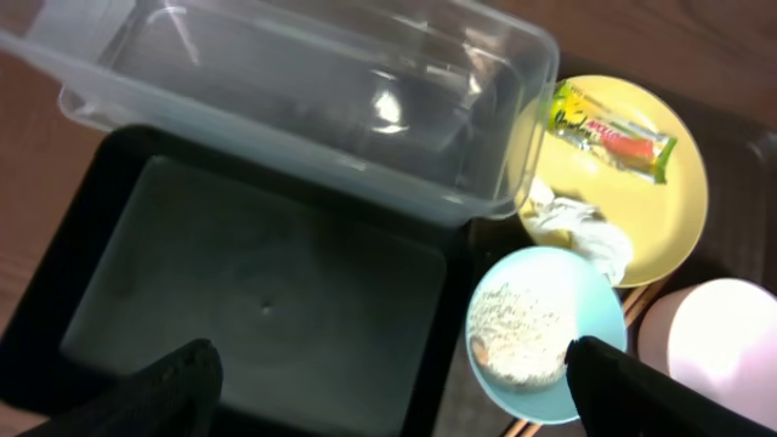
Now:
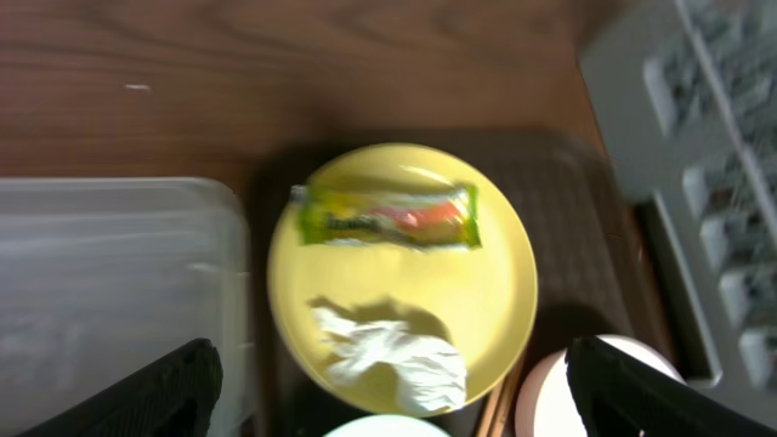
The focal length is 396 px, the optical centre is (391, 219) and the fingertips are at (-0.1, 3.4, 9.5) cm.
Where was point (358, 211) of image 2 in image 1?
[583, 119]
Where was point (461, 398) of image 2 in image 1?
[620, 277]
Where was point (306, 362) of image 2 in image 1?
[518, 205]
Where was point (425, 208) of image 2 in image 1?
[632, 138]
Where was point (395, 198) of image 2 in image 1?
[616, 121]
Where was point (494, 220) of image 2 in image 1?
[678, 171]
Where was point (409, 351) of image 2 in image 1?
[592, 228]
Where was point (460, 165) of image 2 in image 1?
[675, 121]
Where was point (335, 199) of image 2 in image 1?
[574, 102]
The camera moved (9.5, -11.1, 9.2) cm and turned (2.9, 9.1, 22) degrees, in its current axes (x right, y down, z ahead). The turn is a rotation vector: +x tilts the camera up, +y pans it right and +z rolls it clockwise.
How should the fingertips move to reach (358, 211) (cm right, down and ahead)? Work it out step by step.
Same point in image 1: (583, 119)
Lens distortion: small
Without the rotation = (583, 119) rotated by (-2.9, -9.1, -22) degrees = (466, 96)
Shift in y = 96 - 211 = -115 px
Pixels from centre = 96 - 219 = -123 px
Depth = (focal length * move down - pixels from centre * move ahead) / shift = (396 * (-11.1) - (-123) * 9.2) / (-115) = (-4395.6 - (-1131.6)) / (-115) = -3264 / (-115) = 28.4 cm
Right of the camera = (x - centre x) * depth / focal length = (358 - 391) * 28.4 / 396 = -2.4 cm
Down from the camera = (y - centre y) * depth / focal length = (211 - 219) * 28.4 / 396 = -0.6 cm
Offset = (right, down, depth) - fingertips = (-2.4, -0.6, 28.4) - (-0.1, 3.4, 9.5) = (-2.3, -4.0, 18.9) cm
Would the fingertips close on that exact spot? no
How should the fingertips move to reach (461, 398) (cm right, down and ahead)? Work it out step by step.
Same point in image 1: (620, 277)
Lens distortion: small
Without the rotation = (620, 277) rotated by (-2.9, -9.1, -22) degrees = (552, 220)
Shift in y = 220 - 398 = -178 px
Pixels from centre = 220 - 219 = 1 px
Depth = (focal length * move down - pixels from centre * move ahead) / shift = (396 * (-11.1) - 1 * 9.2) / (-178) = (-4395.6 - 9.2) / (-178) = -4404.8 / (-178) = 24.7 cm
Right of the camera = (x - centre x) * depth / focal length = (461 - 391) * 24.7 / 396 = 4.4 cm
Down from the camera = (y - centre y) * depth / focal length = (398 - 219) * 24.7 / 396 = 11.2 cm
Offset = (right, down, depth) - fingertips = (4.4, 11.2, 24.7) - (-0.1, 3.4, 9.5) = (4.5, 7.8, 15.2) cm
Would the fingertips close on that exact spot? no
